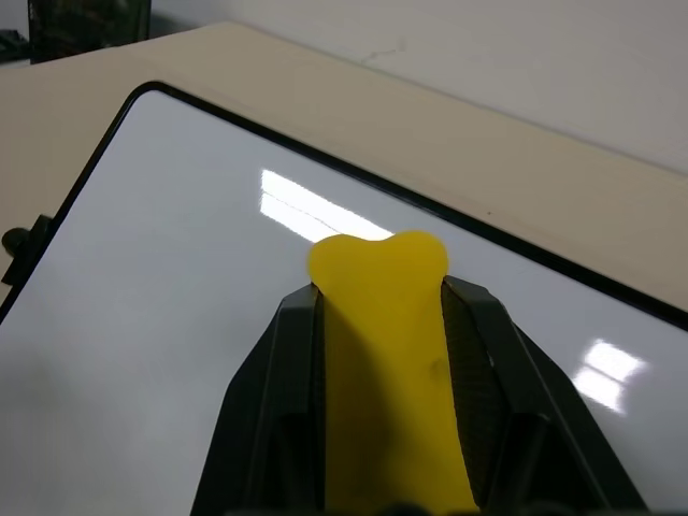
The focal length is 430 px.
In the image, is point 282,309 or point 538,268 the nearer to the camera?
point 282,309

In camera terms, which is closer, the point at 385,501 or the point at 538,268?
the point at 385,501

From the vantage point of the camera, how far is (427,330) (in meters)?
0.10

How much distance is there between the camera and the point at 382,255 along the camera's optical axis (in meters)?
0.10

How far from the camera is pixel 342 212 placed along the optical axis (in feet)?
0.46

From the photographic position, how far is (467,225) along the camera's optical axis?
13.4 cm

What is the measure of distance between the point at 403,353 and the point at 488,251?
0.05 meters

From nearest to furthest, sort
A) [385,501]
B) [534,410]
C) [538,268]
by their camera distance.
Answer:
[534,410]
[385,501]
[538,268]

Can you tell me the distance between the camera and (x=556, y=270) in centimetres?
12.8

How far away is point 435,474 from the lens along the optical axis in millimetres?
87

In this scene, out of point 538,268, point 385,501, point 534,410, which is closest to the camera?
point 534,410

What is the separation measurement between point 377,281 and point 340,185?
0.181 ft

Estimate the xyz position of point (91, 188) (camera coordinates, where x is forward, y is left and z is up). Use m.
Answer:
(0.168, 0.098, 0.028)

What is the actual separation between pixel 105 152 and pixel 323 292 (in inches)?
5.02

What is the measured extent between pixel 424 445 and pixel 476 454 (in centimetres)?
1.7

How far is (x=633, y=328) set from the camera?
11.9 cm

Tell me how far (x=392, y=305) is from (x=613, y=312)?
0.07 m

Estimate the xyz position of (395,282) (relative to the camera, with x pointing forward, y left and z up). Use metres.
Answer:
(0.100, -0.013, -0.006)

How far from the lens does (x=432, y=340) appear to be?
95 mm

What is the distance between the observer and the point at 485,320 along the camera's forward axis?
0.08 m

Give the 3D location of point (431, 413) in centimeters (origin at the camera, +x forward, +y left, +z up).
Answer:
(9.0, -2.0, -3.3)

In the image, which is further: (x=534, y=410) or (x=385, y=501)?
(x=385, y=501)

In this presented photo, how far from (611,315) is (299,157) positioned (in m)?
0.11
